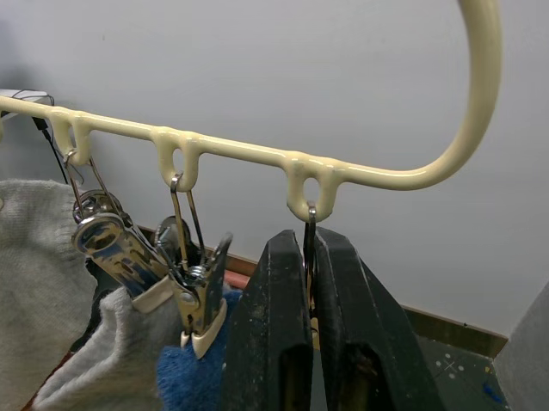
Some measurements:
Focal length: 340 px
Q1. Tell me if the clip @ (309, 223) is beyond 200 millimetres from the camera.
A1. no

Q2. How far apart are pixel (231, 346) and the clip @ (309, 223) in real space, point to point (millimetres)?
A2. 41 millimetres

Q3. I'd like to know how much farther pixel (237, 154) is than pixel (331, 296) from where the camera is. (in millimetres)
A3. 29 millimetres

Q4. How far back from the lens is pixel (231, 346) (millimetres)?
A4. 63 millimetres

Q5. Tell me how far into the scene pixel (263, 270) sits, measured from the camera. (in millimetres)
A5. 77 millimetres

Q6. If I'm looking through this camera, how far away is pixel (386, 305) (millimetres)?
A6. 68 millimetres

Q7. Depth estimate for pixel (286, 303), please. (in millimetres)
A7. 67 millimetres

